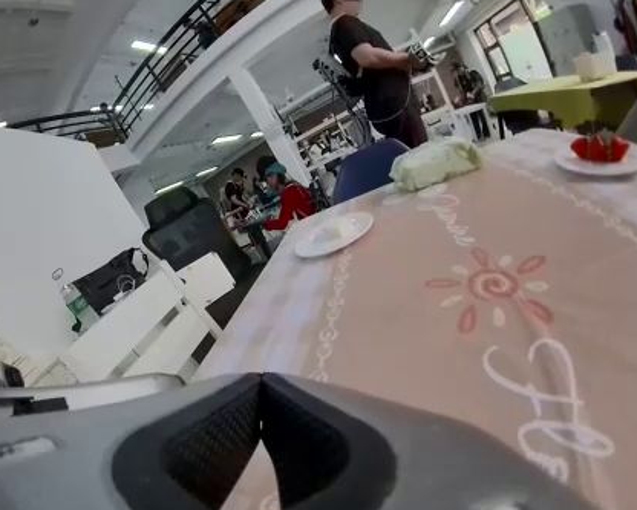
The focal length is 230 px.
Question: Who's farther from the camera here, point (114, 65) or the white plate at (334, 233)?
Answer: point (114, 65)

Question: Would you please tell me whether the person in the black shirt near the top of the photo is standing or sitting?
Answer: Standing

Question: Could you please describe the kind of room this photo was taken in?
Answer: It is a large indoor workspace with white walls, ceiling lights and an upper level with a railing.

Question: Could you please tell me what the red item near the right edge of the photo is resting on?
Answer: A white plate

